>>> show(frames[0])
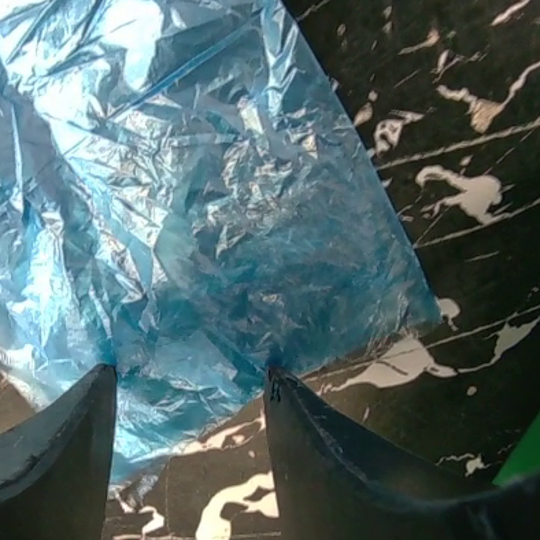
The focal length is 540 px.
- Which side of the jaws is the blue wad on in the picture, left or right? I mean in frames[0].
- left
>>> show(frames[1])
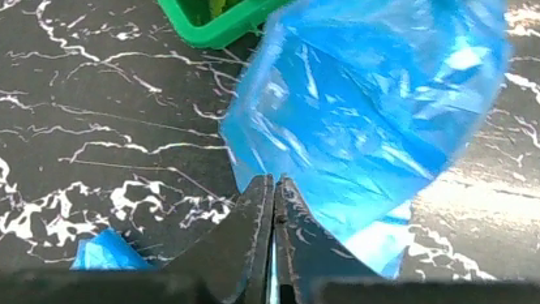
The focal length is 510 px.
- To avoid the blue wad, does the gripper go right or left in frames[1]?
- left
